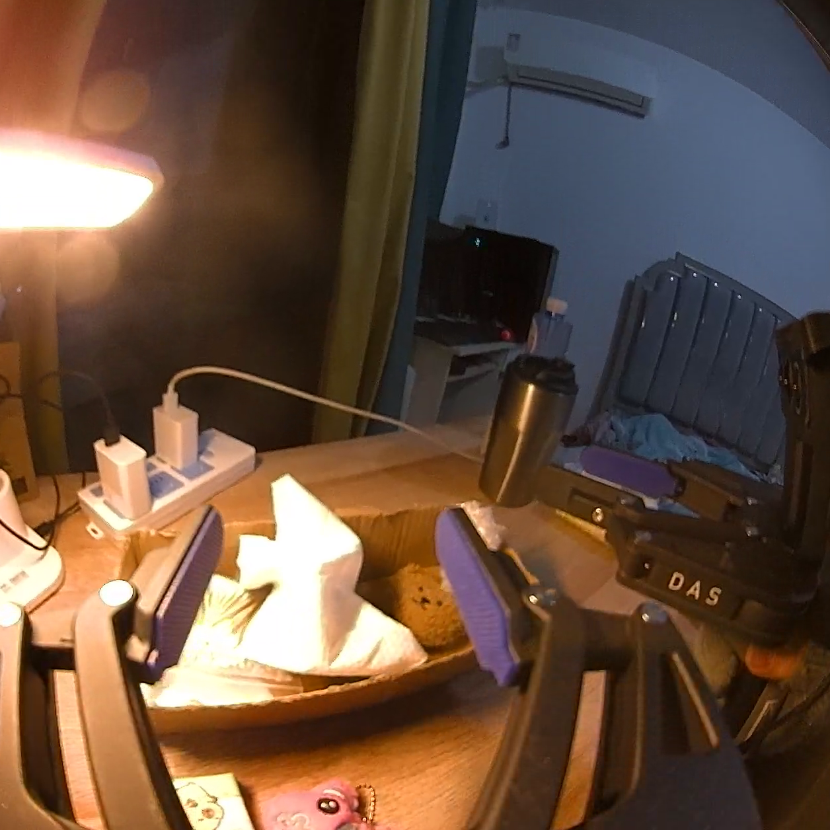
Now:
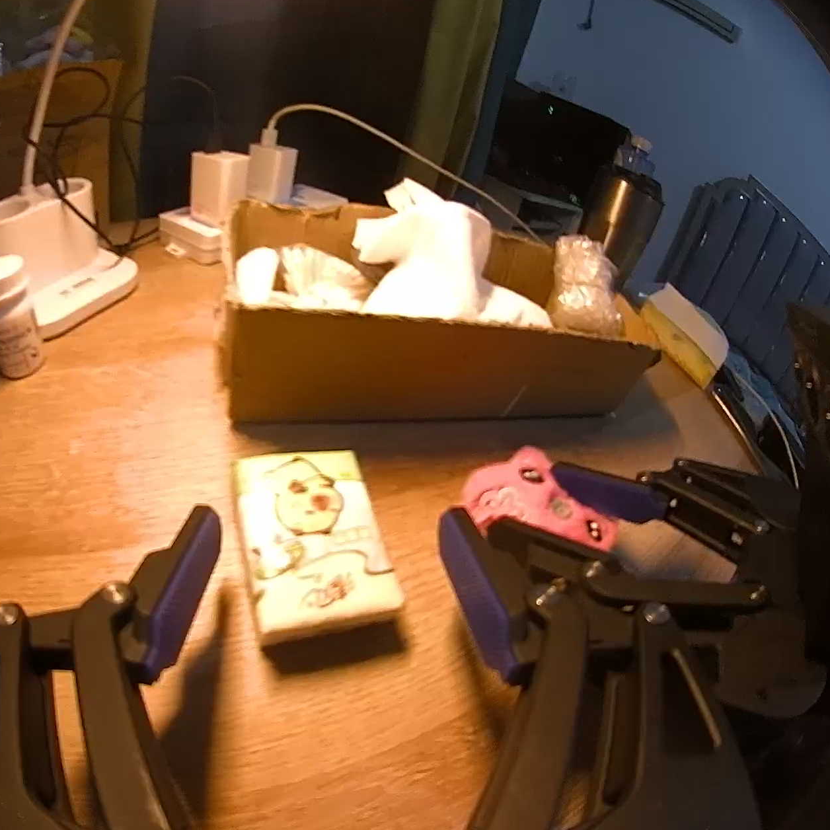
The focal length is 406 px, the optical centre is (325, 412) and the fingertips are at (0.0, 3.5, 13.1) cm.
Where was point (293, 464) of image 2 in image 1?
[188, 786]
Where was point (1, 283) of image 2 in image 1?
out of view
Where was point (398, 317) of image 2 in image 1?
[246, 702]
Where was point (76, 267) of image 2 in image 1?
[10, 557]
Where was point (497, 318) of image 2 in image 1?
[348, 666]
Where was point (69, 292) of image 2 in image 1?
[8, 586]
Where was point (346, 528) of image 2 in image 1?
out of view
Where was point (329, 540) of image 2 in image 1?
out of view
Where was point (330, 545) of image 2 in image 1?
out of view
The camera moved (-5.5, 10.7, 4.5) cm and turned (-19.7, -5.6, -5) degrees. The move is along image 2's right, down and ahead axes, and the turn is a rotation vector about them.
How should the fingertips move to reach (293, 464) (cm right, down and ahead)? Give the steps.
Same point in image 1: (188, 786)
Lens distortion: too large to triangulate
Depth by eye ~ 14.1 cm
Right of the camera = (x - centre x) * depth / focal length = (293 - 325) * 14.1 / 406 = -1.1 cm
Down from the camera = (y - centre y) * depth / focal length = (464 - 412) * 14.1 / 406 = 1.8 cm
From the fingertips = (right, down, depth) - fingertips = (-1.1, 1.8, 14.1) - (0.0, 3.5, 13.1) = (-1.1, -1.7, 1.0) cm
Would the fingertips close on that exact spot? maybe
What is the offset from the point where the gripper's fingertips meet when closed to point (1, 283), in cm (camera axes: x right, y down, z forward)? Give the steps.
Same point in image 1: out of view, so can't triangulate
Depth by eye ~ 13.9 cm
Right of the camera ~ -15.4 cm
Down from the camera ~ -6.1 cm
From the fingertips = (right, down, depth) - fingertips = (-15.4, -6.1, 13.9) - (0.0, 3.5, 13.1) = (-15.4, -9.6, 0.8) cm
Would the fingertips close on that exact spot? no
